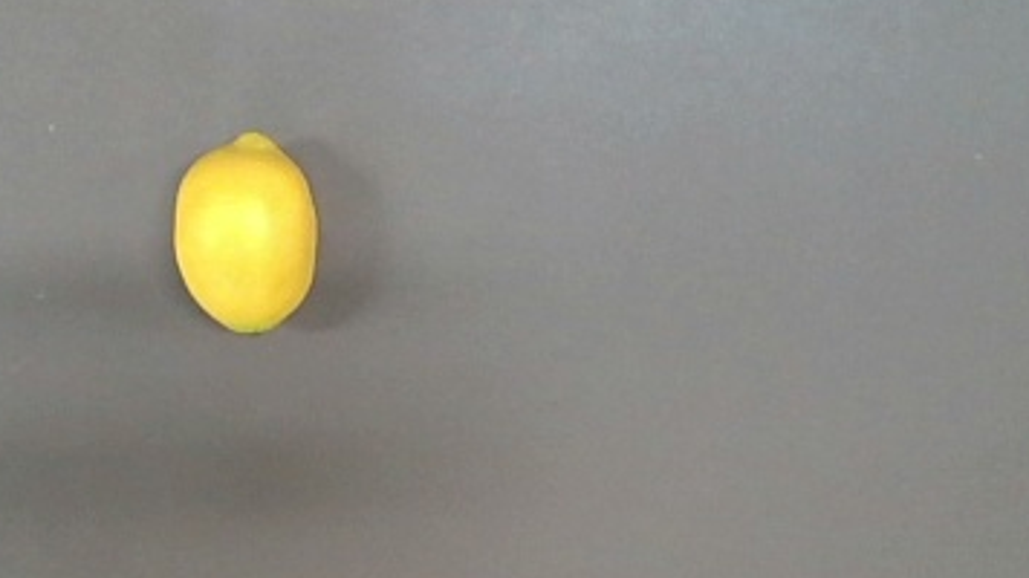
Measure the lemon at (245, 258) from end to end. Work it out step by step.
Real size ~ 8.9 cm
Edges: (245, 134), (245, 330)
Size in the image = 330 - 134 = 196 px
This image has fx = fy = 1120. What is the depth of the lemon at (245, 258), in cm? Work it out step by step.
Depth = focal length * real size / size in the image = 1120 * 8.9 / 196 = 50.9 cm
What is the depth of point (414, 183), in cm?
54.5
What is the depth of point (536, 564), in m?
0.58
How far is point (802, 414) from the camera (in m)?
0.56
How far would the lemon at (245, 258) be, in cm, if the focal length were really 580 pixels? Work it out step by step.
Depth = focal length * real size / size in the image = 580 * 8.9 / 196 = 26.3 cm
